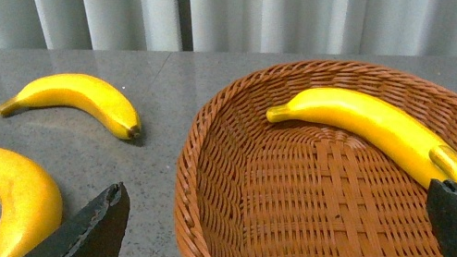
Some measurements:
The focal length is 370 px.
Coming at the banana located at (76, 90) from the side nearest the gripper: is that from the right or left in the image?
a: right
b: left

a

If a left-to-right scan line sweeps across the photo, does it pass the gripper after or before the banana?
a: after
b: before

a

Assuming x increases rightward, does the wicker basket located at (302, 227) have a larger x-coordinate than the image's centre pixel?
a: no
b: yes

b

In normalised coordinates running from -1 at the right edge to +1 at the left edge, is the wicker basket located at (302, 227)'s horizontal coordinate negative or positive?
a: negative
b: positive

a

